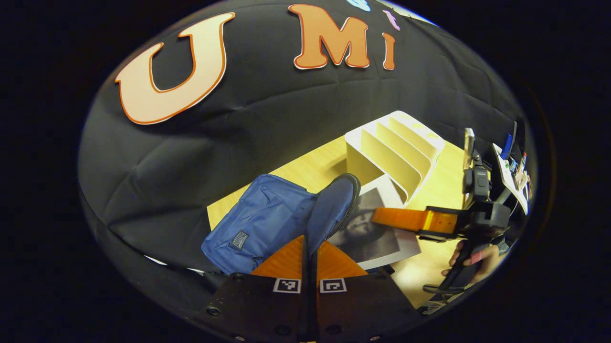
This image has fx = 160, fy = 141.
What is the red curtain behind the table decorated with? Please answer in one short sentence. The curtain is black rather than red, and it is decorated with large letters.
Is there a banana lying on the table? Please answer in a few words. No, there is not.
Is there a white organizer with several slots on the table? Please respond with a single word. Yes
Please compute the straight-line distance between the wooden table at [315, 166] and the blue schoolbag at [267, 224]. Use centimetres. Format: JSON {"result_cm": 33.0}
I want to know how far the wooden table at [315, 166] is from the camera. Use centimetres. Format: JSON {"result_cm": 59.6}
